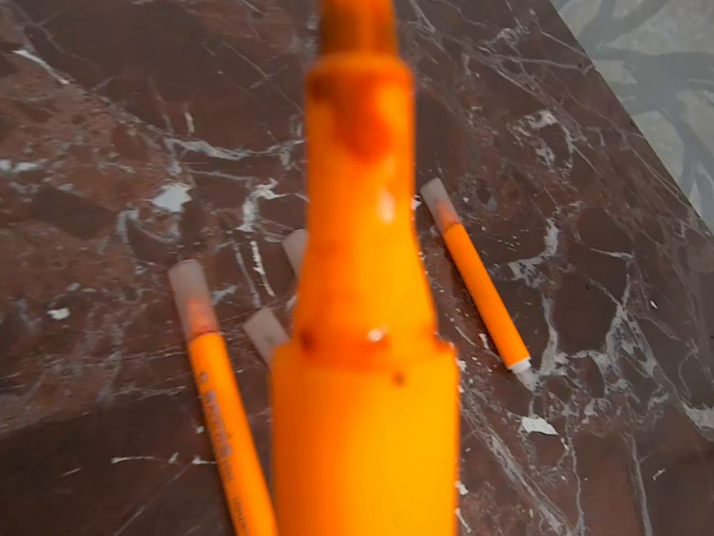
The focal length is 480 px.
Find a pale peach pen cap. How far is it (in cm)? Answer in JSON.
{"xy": [188, 277], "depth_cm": 22.1}
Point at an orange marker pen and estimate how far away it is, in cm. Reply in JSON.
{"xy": [226, 419], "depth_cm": 19.9}
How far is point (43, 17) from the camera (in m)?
0.258
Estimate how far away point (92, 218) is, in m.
0.223
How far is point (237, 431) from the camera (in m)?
0.199
